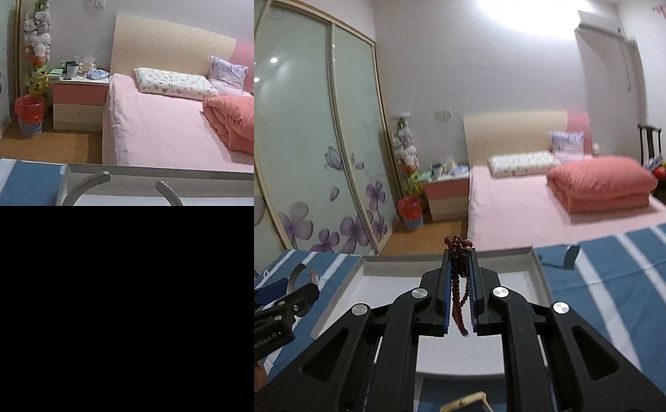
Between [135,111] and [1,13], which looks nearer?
[135,111]

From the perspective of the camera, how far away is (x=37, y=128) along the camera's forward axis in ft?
5.99

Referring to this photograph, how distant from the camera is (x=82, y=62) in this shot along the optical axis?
206.9 cm

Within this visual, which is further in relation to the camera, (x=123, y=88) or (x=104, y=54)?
(x=104, y=54)

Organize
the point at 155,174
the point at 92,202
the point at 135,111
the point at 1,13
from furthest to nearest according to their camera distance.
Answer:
1. the point at 1,13
2. the point at 135,111
3. the point at 155,174
4. the point at 92,202

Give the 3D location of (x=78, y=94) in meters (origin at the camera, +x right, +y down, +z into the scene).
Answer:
(-0.390, -0.075, 1.869)

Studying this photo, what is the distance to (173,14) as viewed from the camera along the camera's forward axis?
204.9cm

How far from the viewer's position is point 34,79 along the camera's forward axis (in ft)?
6.25

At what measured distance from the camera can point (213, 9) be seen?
2053 millimetres

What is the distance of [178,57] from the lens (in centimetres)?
211.1

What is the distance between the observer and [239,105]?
1.19m

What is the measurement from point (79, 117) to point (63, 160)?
46.5 centimetres

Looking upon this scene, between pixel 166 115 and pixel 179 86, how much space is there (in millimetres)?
434

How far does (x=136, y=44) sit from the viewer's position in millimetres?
2051

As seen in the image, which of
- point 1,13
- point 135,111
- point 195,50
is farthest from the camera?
point 195,50

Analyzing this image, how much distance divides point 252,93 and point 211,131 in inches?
50.00

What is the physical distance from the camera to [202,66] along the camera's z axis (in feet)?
7.05

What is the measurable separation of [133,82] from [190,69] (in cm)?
59.5

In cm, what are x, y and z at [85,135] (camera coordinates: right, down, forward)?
(-34.5, 27.2, 192.8)

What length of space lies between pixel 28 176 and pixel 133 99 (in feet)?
4.32

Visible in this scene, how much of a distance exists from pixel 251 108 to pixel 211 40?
1.13m

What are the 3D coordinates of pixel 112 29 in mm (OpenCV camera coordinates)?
(-123, -673, 2053)

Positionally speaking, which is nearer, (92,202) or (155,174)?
(92,202)
